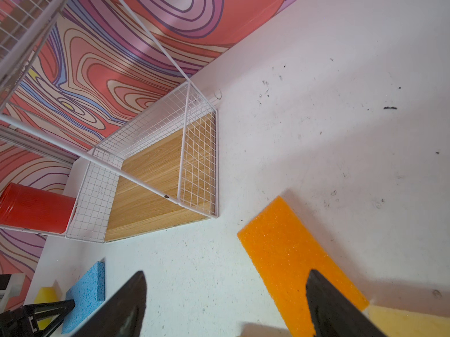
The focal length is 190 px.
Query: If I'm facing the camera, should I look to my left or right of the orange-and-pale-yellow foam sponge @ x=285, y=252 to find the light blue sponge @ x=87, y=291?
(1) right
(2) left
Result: (1)
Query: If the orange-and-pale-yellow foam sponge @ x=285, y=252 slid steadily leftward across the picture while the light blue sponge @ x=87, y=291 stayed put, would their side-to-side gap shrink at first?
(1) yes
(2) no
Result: (1)
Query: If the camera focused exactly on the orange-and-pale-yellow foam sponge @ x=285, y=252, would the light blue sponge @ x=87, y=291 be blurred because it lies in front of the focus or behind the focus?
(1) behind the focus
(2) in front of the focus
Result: (1)
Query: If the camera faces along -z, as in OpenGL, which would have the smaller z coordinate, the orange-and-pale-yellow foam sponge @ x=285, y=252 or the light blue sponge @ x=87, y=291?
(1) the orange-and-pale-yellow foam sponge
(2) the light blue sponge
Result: (2)
